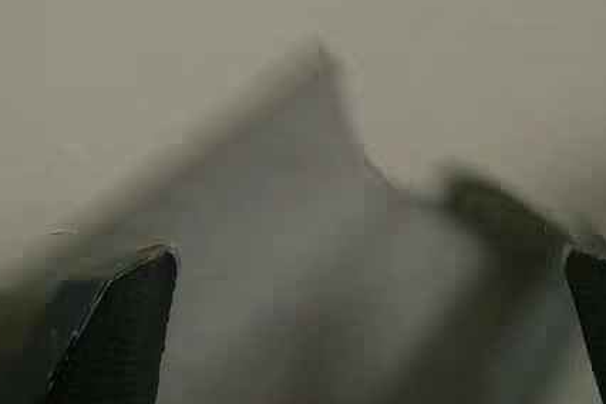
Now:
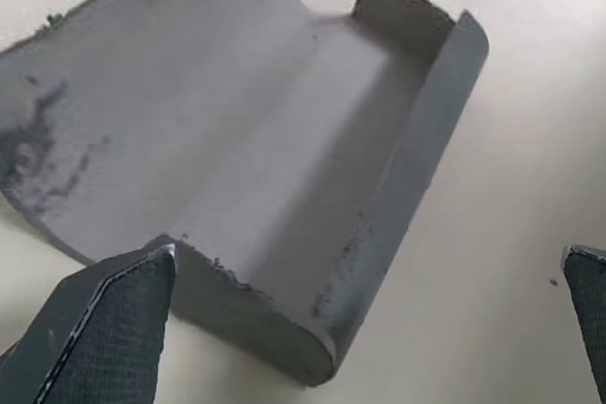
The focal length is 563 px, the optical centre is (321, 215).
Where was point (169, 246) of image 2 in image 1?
on the gripper
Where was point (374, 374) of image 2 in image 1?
out of view
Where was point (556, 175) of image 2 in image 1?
out of view
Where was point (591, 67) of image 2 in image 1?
out of view
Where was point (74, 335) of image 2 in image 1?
on the gripper
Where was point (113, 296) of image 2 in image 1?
on the gripper
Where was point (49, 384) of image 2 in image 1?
on the gripper
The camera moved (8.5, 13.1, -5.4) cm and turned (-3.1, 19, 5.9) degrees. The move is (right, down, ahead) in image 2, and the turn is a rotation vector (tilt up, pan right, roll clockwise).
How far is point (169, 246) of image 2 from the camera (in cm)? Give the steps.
Same point in image 1: it moves with the camera, so can't triangulate
Depth by eye ≈ 10.0 cm
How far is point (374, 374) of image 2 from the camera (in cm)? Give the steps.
Same point in image 1: out of view, so can't triangulate
Depth by eye ≈ 14.9 cm
